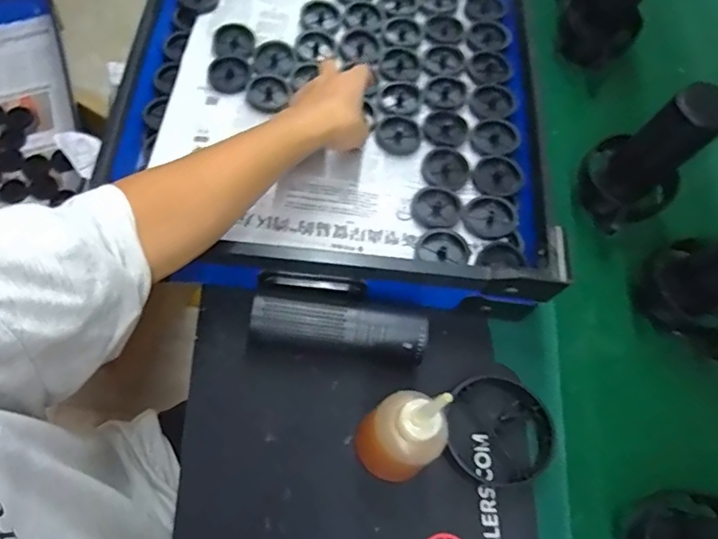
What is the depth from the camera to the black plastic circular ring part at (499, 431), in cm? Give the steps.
Opposite edges: (495, 375), (495, 487)
Real span parallel to the image plane ~ 10.2 cm
Apparent span = 487 - 375 = 112 px
Focal length ~ 520 px
Depth = focal length * real span / apparent span = 520 * 10.2 / 112 = 47.4 cm
